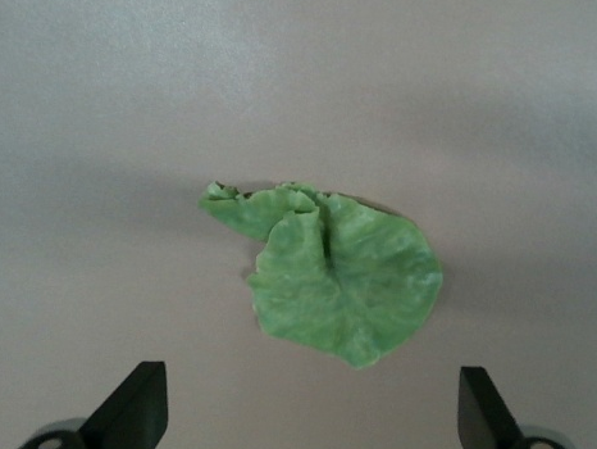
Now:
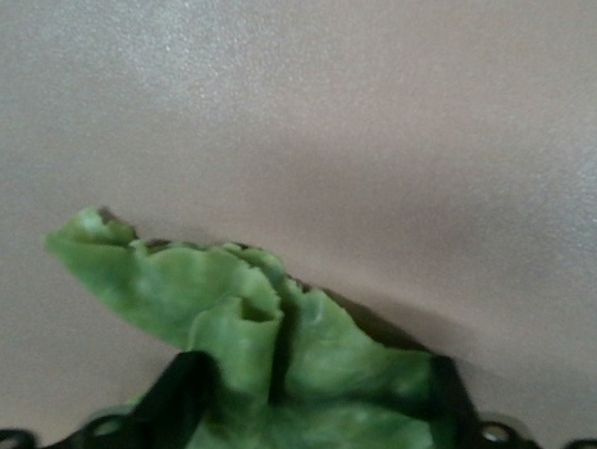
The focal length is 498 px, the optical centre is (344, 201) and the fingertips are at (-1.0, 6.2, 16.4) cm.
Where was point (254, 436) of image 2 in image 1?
[321, 272]
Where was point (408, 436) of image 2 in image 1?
[402, 261]
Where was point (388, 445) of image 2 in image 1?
[391, 268]
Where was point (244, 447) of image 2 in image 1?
[317, 279]
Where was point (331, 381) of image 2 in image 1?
[353, 238]
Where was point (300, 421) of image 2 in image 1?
[342, 264]
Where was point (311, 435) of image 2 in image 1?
[351, 270]
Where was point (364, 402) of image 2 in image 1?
[375, 246]
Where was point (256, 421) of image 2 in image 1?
[319, 264]
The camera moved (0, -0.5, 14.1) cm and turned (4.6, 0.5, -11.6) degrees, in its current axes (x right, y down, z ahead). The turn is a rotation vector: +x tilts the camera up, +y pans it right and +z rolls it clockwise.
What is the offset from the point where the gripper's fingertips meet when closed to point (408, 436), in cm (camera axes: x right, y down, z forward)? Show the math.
In image 1: (402, 261)
Lens distortion: small
With the camera's turn undone = (402, 261) rotated by (-4.6, -0.5, 11.6) degrees = (381, 312)
Parallax in y = 312 - 436 = -124 px
Pixels from centre = 312 - 201 = 111 px
Depth = (focal length * move down - pixels from centre * move ahead) / parallax = (498 * (-0.5) - 111 * 14.1) / (-124) = (-249 - 1565.1) / (-124) = -1814.1 / (-124) = 14.6 cm
Right of the camera = (x - centre x) * depth / focal length = (408 - 344) * 14.6 / 498 = 1.9 cm
Down from the camera = (y - centre y) * depth / focal length = (436 - 201) * 14.6 / 498 = 6.9 cm
Offset = (right, down, depth) - fingertips = (1.9, 6.9, 14.6) - (-1.0, 6.2, 16.4) = (2.9, 0.7, -1.8) cm
Between the fingers? maybe
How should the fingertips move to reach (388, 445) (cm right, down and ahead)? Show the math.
In image 1: (391, 268)
Lens distortion: small
With the camera's turn undone = (391, 268) rotated by (-4.6, -0.5, 11.6) degrees = (369, 317)
Parallax in y = 317 - 445 = -128 px
Pixels from centre = 317 - 201 = 116 px
Depth = (focal length * move down - pixels from centre * move ahead) / parallax = (498 * (-0.5) - 116 * 14.1) / (-128) = (-249 - 1635.6) / (-128) = -1884.6 / (-128) = 14.7 cm
Right of the camera = (x - centre x) * depth / focal length = (388 - 344) * 14.7 / 498 = 1.3 cm
Down from the camera = (y - centre y) * depth / focal length = (445 - 201) * 14.7 / 498 = 7.2 cm
Offset = (right, down, depth) - fingertips = (1.3, 7.2, 14.7) - (-1.0, 6.2, 16.4) = (2.3, 1.0, -1.7) cm
Between the fingers? maybe
